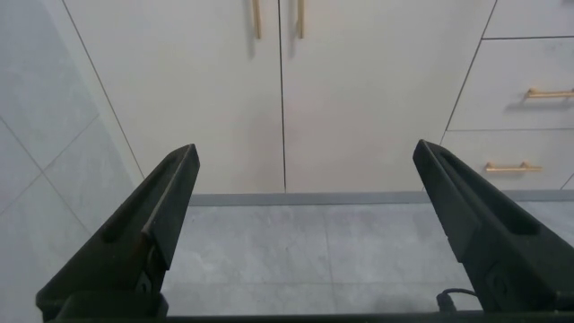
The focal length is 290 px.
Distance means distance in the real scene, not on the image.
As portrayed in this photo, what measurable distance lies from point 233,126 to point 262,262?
1.339 ft

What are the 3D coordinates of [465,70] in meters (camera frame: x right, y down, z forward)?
(0.404, -0.213, 0.648)

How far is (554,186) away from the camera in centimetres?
92.8

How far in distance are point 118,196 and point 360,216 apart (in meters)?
0.740

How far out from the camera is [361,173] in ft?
2.831

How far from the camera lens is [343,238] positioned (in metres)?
0.916

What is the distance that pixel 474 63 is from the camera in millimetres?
636

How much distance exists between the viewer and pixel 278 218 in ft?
3.222

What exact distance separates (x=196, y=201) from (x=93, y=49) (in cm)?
54.5

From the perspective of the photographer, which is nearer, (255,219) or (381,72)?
(381,72)

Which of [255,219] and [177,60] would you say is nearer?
[177,60]

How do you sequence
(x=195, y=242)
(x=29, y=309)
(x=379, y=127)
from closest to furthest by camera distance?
(x=29, y=309), (x=379, y=127), (x=195, y=242)

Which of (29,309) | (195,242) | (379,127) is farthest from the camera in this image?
(195,242)

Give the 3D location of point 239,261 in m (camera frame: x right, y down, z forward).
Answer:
(-0.141, 0.289, 0.863)

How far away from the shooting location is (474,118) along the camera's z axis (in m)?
0.736

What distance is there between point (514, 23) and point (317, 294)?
30.38 inches

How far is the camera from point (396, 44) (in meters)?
0.610

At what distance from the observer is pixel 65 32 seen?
1.902ft

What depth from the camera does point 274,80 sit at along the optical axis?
66.3cm

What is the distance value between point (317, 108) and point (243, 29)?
24.7 centimetres

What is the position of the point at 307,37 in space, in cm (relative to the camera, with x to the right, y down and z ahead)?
(4.3, -26.4, 59.9)

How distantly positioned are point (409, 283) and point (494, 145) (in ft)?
1.488

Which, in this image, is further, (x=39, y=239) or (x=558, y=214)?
(x=558, y=214)
